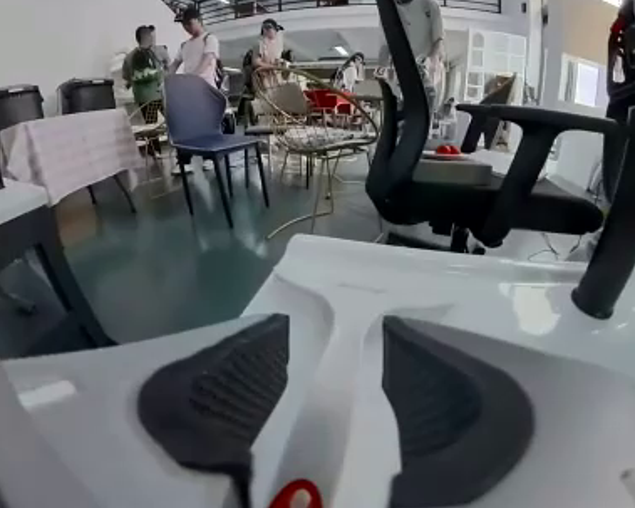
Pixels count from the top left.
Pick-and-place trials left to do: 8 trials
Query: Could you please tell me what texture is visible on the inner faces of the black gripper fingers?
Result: Ridged lines
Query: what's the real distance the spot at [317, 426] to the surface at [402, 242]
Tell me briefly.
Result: About 0.98 m apart.
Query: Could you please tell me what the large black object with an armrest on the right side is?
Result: It is a black office chair.
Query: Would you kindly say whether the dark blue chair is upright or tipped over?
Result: Upright
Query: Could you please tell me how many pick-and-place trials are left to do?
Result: There are 8 trials left to do.
